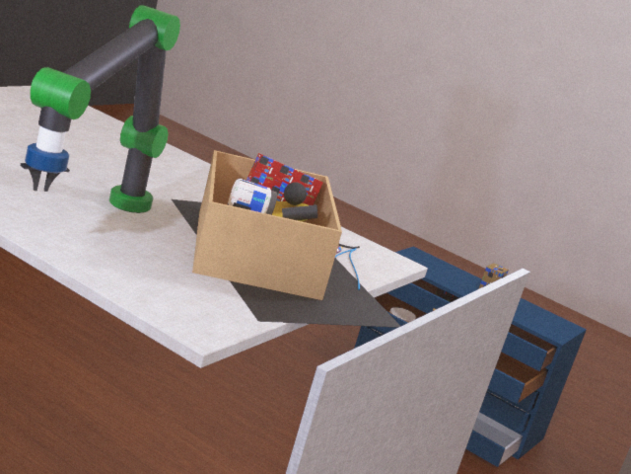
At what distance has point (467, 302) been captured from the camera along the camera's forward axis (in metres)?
2.19

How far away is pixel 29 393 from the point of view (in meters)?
3.32

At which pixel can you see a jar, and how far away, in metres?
[252, 197], 2.287 metres

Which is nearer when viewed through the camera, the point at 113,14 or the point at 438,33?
the point at 438,33

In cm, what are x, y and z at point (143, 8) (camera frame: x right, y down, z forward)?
(-39.2, -52.0, 226.5)

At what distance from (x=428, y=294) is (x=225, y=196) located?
1.43 metres

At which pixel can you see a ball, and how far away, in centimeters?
(295, 194), 241.3 centimeters

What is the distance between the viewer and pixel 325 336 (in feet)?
14.21

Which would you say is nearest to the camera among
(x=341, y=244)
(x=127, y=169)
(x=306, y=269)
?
(x=306, y=269)

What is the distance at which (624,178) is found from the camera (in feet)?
17.04

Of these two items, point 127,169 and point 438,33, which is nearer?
point 127,169

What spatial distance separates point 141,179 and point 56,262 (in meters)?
0.43

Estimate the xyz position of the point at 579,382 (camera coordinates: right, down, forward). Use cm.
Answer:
(121.3, 66.9, 457.4)

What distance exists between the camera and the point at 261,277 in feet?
7.29

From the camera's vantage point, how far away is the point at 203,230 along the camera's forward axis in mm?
2173

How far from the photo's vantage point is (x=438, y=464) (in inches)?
98.94

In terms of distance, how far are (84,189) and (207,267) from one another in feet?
1.65

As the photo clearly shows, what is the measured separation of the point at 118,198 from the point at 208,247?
37.2 cm

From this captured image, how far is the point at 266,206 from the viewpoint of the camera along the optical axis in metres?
2.29
